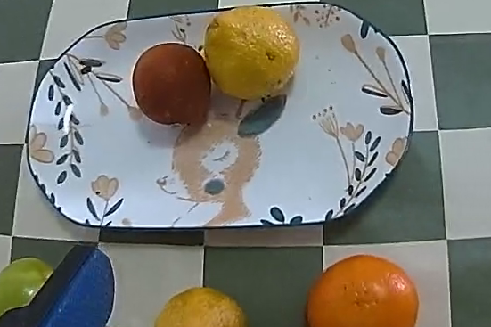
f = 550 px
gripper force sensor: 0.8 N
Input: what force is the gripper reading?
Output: 0.8 N
Input: Could you tell me the width of the dark red fruit located at <173, 83>?
Output: 5.2cm
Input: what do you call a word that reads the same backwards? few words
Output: A palindrome
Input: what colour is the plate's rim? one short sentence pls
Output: The plate's rim is dark blue.
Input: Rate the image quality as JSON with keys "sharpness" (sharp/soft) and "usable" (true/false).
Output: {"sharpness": "soft", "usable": true}
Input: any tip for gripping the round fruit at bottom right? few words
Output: Gentle grip, avoid squashing it.
